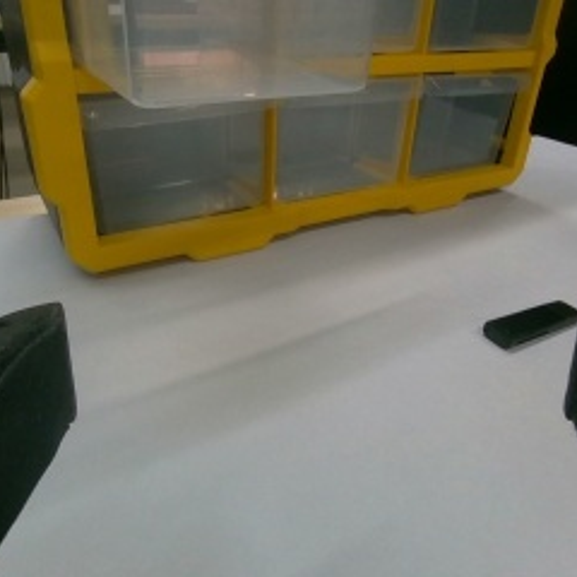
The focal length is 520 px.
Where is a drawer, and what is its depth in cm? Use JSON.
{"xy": [224, 49], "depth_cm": 20.9}
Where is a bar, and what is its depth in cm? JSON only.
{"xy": [534, 325], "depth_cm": 28.4}
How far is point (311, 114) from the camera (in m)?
0.35
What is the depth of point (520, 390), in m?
0.25
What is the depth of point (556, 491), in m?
0.20
